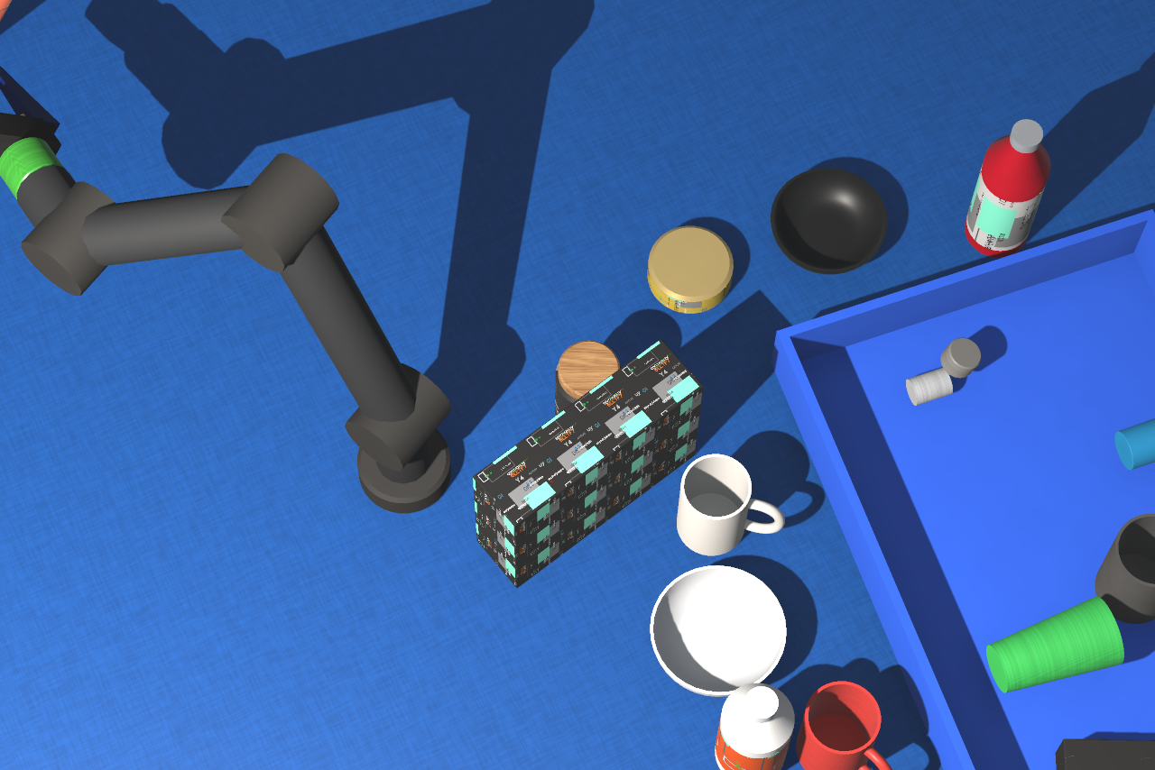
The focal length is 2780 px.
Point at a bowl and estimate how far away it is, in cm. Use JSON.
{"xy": [828, 221], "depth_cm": 282.5}
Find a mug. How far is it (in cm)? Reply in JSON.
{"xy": [719, 506], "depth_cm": 269.8}
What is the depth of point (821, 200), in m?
2.83
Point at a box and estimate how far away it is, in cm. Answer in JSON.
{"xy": [587, 462], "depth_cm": 253.7}
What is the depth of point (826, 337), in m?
2.73
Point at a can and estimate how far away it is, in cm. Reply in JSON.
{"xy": [690, 270], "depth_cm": 276.6}
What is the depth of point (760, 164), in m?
2.85
